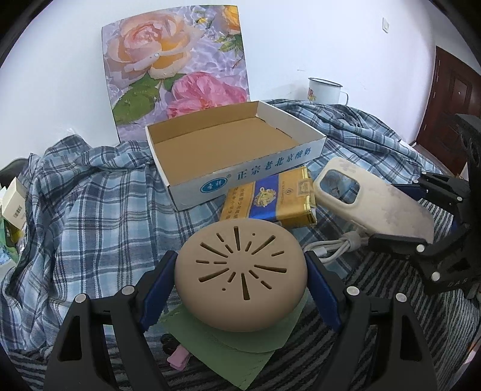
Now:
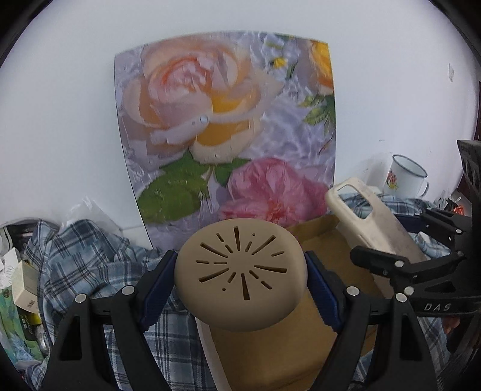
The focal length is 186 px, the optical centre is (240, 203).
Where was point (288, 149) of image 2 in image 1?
[209, 66]
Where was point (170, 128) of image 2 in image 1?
[136, 62]
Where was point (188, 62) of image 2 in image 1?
[147, 26]
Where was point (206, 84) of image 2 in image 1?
[158, 37]
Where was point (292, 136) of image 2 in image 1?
[211, 59]
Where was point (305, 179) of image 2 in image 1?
[225, 84]
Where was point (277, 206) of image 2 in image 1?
[207, 103]
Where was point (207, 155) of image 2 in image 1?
[159, 73]
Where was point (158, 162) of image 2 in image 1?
[128, 82]
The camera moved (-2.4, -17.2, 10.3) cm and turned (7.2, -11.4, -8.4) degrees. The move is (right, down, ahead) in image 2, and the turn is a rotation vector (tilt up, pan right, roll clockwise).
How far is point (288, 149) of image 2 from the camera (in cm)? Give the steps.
Same point in image 1: (209, 66)
Lens distortion: too large to triangulate
Depth by eye ~ 23.5 cm
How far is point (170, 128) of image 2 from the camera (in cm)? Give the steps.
Same point in image 1: (136, 62)
Lens distortion: too large to triangulate
Depth by eye ~ 19.6 cm
